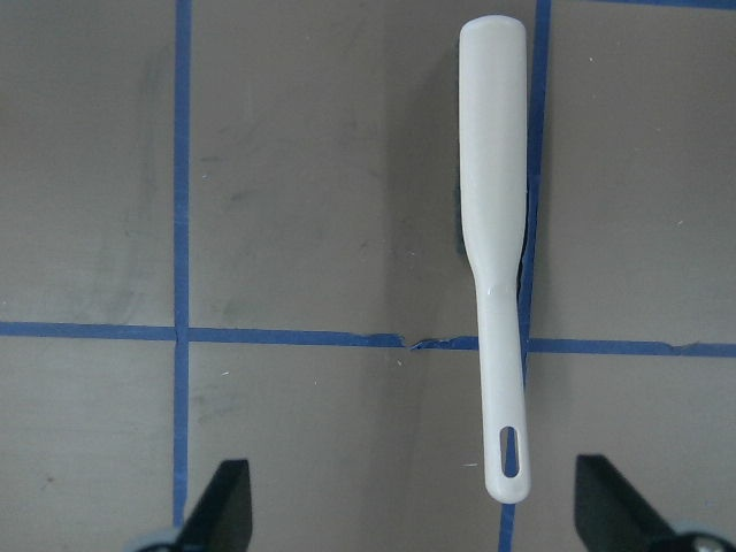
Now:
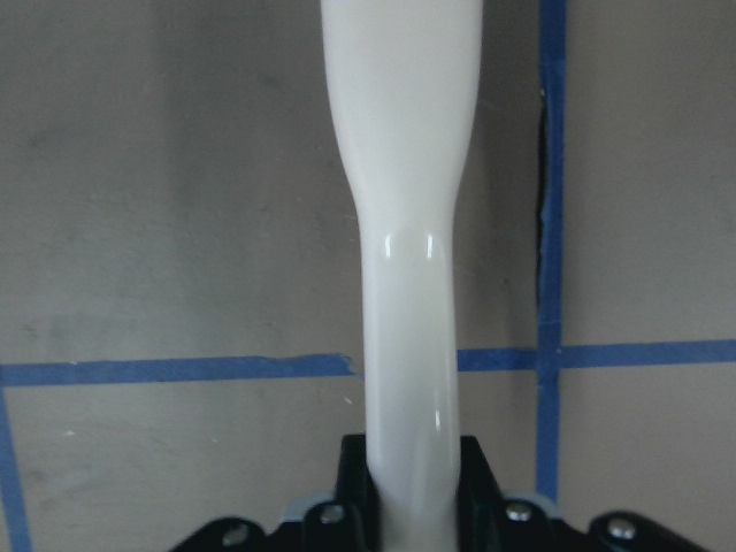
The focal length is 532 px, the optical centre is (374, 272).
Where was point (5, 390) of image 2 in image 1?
[191, 343]
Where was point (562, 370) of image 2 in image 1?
[529, 353]
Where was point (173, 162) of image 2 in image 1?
[313, 214]
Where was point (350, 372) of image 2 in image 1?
[402, 345]
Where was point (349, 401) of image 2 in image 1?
[400, 364]
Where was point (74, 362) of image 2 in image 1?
[236, 329]
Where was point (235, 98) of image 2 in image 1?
[353, 181]
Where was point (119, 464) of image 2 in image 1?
[254, 395]
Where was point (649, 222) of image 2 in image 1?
[582, 269]
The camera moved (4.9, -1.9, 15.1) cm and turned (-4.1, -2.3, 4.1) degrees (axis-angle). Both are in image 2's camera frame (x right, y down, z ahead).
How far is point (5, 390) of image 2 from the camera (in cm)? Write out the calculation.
Same point in image 1: (191, 343)
Lens distortion: small
Corrected for the turn = (191, 343) rotated by (4.1, 2.3, -4.1) degrees = (220, 316)
Shift in x = 220 − 5 = 215 px
Pixels from centre = 220 − 374 = -154 px
Depth = (focal length × move right − pixels from centre × move ahead) ÷ shift = (532 × 4.9 − (-154) × 15.1) ÷ 215 = (2606.8 − (-2325.4)) ÷ 215 = 4932.2 ÷ 215 = 22.9 cm
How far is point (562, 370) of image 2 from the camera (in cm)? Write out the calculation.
Same point in image 1: (529, 353)
Lens distortion: small
Corrected for the turn = (529, 353) rotated by (4.1, 2.3, -4.1) degrees = (555, 303)
Shift in y = 303 − 370 = -67 px
Pixels from centre = 303 − 272 = 31 px
Depth = (focal length × move down − pixels from centre × move ahead) ÷ shift = (532 × (-1.9) − 31 × 15.1) ÷ (-67) = (-1010.8 − 468.1) ÷ (-67) = -1478.9 ÷ (-67) = 22.1 cm
